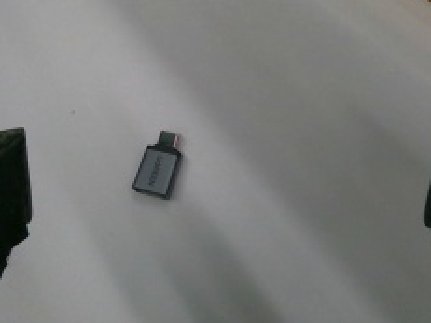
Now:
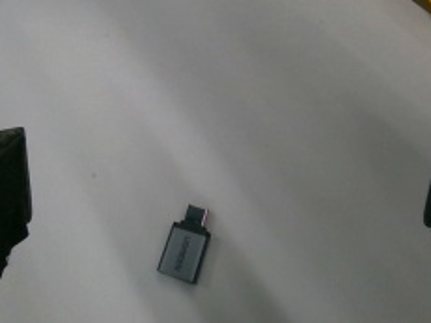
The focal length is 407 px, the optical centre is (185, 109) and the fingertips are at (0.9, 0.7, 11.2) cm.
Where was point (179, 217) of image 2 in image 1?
[153, 141]
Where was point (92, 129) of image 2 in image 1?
[71, 73]
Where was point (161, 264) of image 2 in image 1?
[136, 181]
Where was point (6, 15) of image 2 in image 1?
out of view
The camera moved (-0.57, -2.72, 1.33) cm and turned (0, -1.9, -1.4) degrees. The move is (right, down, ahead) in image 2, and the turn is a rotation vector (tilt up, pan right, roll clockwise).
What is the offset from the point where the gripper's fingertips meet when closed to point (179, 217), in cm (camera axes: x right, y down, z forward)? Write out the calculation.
Match in image 1: (153, 141)
Lens distortion: small
Corrected for the turn = (153, 141) rotated by (0, 1.9, 1.4) degrees = (166, 140)
Parallax in y = 140 - 217 = -77 px
Pixels from centre = 140 - 109 = 31 px
Depth = (focal length × move down - pixels from centre × move ahead) / parallax = (407 × (-2.72) - 31 × 1.33) / (-77) = (-1107.04 - 41.23) / (-77) = -1148.27 / (-77) = 14.9 cm
Right of the camera = (x - centre x) × depth / focal length = (179 - 185) × 14.9 / 407 = -0.2 cm
Down from the camera = (y - centre y) × depth / focal length = (217 - 109) × 14.9 / 407 = 4.0 cm
From the fingertips = (right, down, depth) - fingertips = (-0.2, 4.0, 14.9) - (0.9, 0.7, 11.2) = (-1.1, 3.3, 3.7) cm
Between the fingers? no
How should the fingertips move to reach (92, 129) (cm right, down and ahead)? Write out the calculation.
Match in image 1: (71, 73)
Lens distortion: small
Corrected for the turn = (71, 73) rotated by (0, 1.9, 1.4) degrees = (86, 71)
Parallax in y = 71 - 129 = -58 px
Pixels from centre = 71 - 109 = -38 px
Depth = (focal length × move down - pixels from centre × move ahead) / parallax = (407 × (-2.72) - (-38) × 1.33) / (-58) = (-1107.04 - (-50.54)) / (-58) = -1056.5 / (-58) = 18.2 cm
Right of the camera = (x - centre x) × depth / focal length = (92 - 185) × 18.2 / 407 = -4.2 cm
Down from the camera = (y - centre y) × depth / focal length = (129 - 109) × 18.2 / 407 = 0.9 cm
From the fingertips = (right, down, depth) - fingertips = (-4.2, 0.9, 18.2) - (0.9, 0.7, 11.2) = (-5.1, 0.2, 7.0) cm
Between the fingers? no
